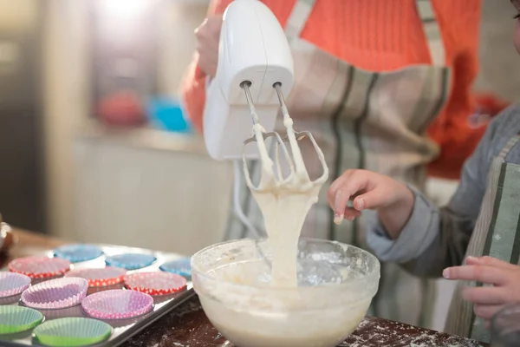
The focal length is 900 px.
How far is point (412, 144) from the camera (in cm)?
127.0
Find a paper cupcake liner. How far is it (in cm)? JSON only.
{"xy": [117, 304], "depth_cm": 97.3}
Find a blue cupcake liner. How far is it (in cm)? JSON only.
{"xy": [131, 260], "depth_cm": 111.0}
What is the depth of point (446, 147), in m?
1.384
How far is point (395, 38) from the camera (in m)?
1.213
